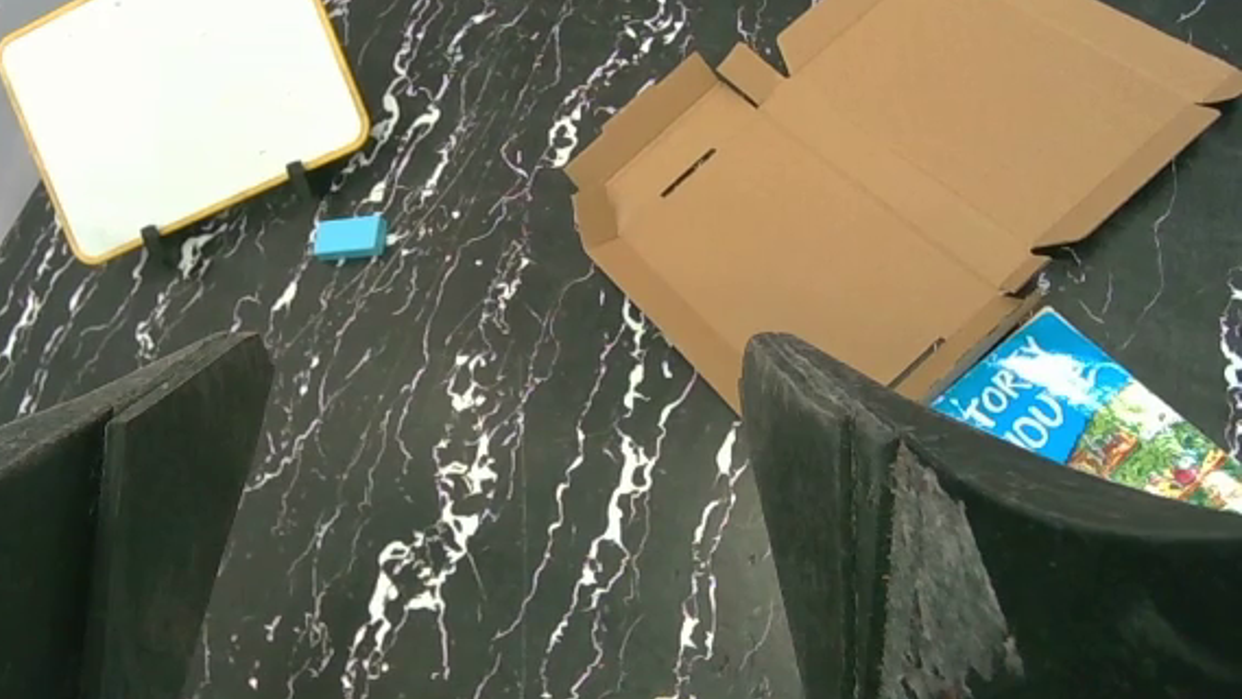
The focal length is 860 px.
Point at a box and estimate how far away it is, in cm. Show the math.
Position in the image: (872, 204)
Edges: (787, 28), (1029, 285)
Size in the image = √((1029 - 787)² + (285 - 28)²) = 353 px
Actual size ≈ 23.1 cm
Distance from the camera = focal length × actual size / size in the image = 860 × 23.1 / 353 = 56.3 cm
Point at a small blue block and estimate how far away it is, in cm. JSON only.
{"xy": [361, 237], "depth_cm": 66.5}
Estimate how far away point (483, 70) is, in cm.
70.9
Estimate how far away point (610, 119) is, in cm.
64.0
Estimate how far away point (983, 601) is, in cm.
7.0
